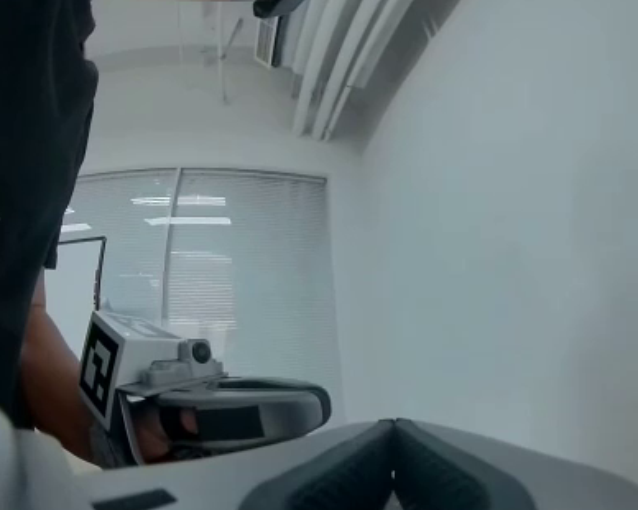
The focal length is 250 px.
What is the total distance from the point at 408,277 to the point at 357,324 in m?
0.65

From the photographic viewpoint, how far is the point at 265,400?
0.13m

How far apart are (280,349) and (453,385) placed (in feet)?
3.63

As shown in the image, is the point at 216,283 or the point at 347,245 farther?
the point at 347,245

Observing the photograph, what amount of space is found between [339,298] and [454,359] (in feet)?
3.31

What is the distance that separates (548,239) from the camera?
1.588 feet

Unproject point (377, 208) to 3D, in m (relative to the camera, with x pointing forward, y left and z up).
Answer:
(1.678, -0.386, 0.328)

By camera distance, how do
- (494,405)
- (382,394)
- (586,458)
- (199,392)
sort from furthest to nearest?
(382,394) → (494,405) → (586,458) → (199,392)

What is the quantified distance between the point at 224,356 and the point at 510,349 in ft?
5.08

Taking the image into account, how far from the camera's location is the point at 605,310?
0.31 m

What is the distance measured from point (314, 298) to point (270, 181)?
3.037 ft

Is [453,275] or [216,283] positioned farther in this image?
[216,283]

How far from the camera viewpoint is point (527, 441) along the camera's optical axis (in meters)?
0.42

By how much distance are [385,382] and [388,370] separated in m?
0.09

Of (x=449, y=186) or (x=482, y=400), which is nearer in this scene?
(x=482, y=400)

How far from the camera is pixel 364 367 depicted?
158.8 cm

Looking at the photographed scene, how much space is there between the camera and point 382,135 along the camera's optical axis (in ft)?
5.57

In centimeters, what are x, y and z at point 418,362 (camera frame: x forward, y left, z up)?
(102.1, -45.1, -50.5)

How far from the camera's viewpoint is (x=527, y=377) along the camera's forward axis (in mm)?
481

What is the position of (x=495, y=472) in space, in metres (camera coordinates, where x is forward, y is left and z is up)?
(0.041, -0.046, -0.061)

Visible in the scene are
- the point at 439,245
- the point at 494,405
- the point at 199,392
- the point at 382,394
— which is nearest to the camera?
the point at 199,392

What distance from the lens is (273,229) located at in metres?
1.81

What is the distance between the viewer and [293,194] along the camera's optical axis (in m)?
1.91
